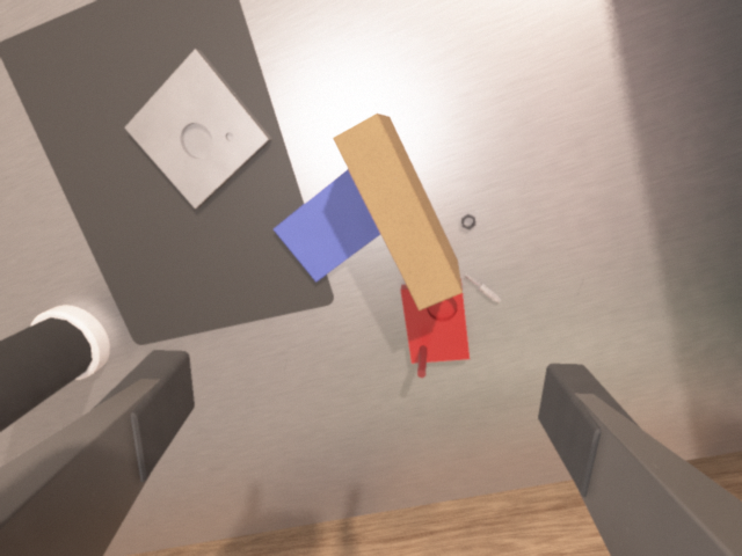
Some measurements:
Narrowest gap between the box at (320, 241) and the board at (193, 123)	66 millimetres
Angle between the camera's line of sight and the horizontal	70°
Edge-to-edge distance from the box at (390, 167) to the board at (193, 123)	80 millimetres
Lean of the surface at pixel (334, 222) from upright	90°
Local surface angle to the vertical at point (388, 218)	90°
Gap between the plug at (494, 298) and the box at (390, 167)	16 millimetres
